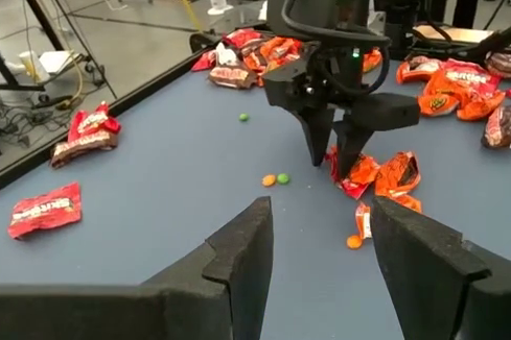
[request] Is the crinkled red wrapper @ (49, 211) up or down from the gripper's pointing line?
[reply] Down.
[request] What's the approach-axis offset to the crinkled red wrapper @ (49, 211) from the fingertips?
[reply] ~26.0 centimeters.
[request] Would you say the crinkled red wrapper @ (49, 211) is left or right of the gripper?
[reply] Left.
